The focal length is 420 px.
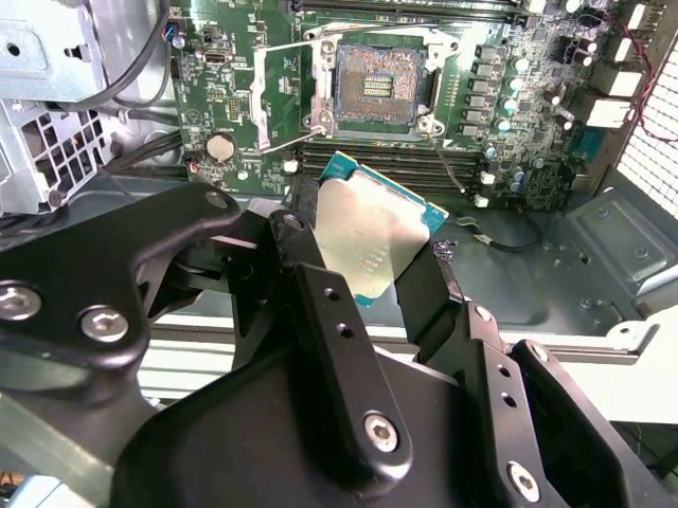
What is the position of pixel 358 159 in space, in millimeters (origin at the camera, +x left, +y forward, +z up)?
(-16, 321, 71)

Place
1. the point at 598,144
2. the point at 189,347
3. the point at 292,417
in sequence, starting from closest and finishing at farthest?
the point at 292,417 < the point at 189,347 < the point at 598,144

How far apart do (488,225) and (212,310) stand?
21.8 centimetres

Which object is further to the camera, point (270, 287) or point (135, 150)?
point (135, 150)

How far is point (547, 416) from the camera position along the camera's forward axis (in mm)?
97

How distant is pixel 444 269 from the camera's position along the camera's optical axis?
0.437ft

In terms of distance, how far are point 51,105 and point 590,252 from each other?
0.337 metres

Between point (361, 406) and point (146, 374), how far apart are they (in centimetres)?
22.2

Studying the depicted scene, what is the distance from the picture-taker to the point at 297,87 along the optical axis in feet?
0.954

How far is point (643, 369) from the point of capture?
22.9 cm

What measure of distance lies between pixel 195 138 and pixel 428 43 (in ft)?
0.585

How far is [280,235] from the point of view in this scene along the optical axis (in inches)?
4.14

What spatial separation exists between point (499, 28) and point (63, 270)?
0.287 metres

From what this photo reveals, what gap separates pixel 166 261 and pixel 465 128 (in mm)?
263

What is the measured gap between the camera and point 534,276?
0.910 ft

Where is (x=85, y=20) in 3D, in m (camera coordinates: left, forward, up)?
(0.124, 0.204, 0.114)

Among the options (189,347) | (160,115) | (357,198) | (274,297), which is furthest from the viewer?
(160,115)

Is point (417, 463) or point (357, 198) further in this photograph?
point (357, 198)

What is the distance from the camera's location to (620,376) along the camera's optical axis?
232 mm

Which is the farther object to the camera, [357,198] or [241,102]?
[241,102]

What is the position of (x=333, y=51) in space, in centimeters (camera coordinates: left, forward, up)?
(0.3, 27.2, 13.1)

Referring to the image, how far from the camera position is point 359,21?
26.4 centimetres

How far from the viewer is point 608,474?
8.1 centimetres
